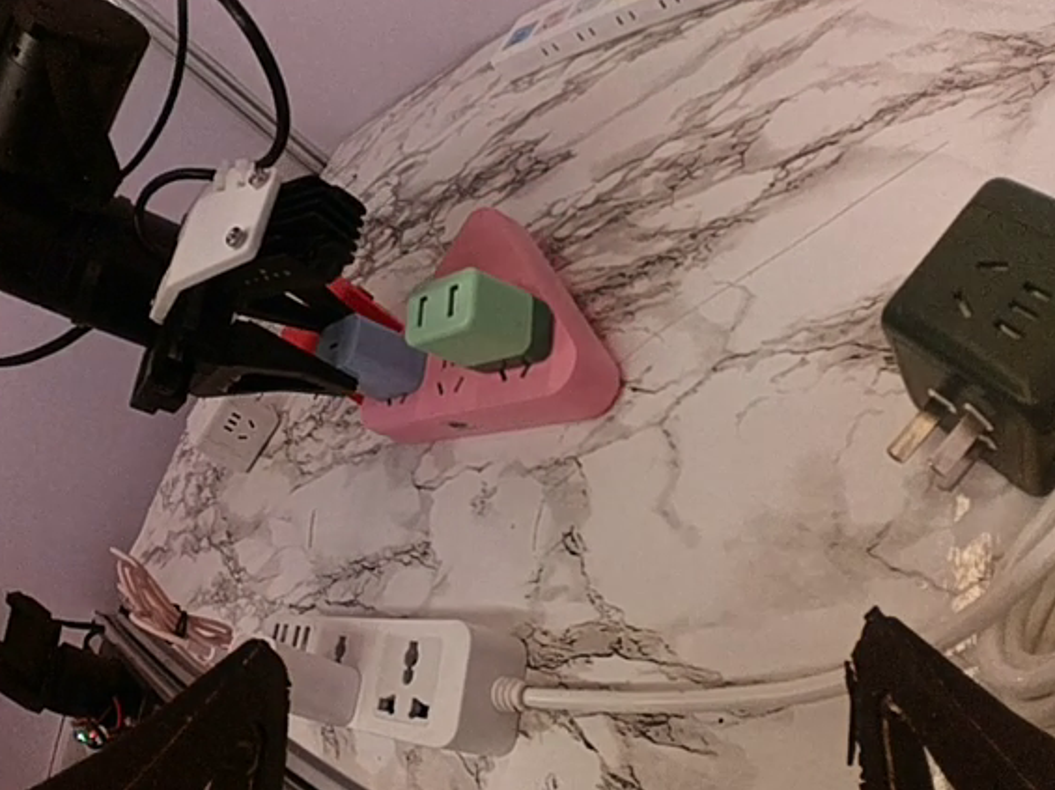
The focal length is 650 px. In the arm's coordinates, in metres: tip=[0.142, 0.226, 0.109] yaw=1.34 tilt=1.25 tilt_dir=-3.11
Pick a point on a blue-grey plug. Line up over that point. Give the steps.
Blue-grey plug: pixel (363, 361)
Going straight down, the gripper lands at: (786, 724)
Error right in the picture ≈ -0.143 m
Error up in the picture ≈ 0.167 m
Picture right, in the arm's axes = (cos(yaw), sin(yaw)) = (cos(1.34), sin(1.34)) = (0.229, 0.973)
Picture up, in the arm's axes = (-sin(yaw), cos(yaw)) = (-0.973, 0.229)
Move = error right × picture right + error up × picture up = -0.143 × (0.229, 0.973) + 0.167 × (-0.973, 0.229) = (-0.195, -0.101) m
Target = tip + move = (0.142, 0.226) + (-0.195, -0.101) = (-0.053, 0.125) m
Distance to move = √((-0.195)² + (-0.101)²) = 0.220 m
Lined up before moving (within 0.02 m)? 0.220 ≥ 0.02, so no
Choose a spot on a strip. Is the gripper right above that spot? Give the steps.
Strip: pixel (534, 395)
Going straight down, the gripper lands at: (786, 724)
Error right in the picture ≈ -0.070 m
Error up in the picture ≈ 0.137 m
Picture right, in the arm's axes = (cos(yaw), sin(yaw)) = (cos(1.34), sin(1.34)) = (0.229, 0.973)
Picture up, in the arm's axes = (-sin(yaw), cos(yaw)) = (-0.973, 0.229)
Move = error right × picture right + error up × picture up = -0.070 × (0.229, 0.973) + 0.137 × (-0.973, 0.229) = (-0.149, -0.037) m
Target = tip + move = (0.142, 0.226) + (-0.149, -0.037) = (-0.007, 0.189) m
Distance to move = √((-0.149)² + (-0.037)²) = 0.154 m
Lined up (within 0.02 m)? 0.154 ≥ 0.02, so no
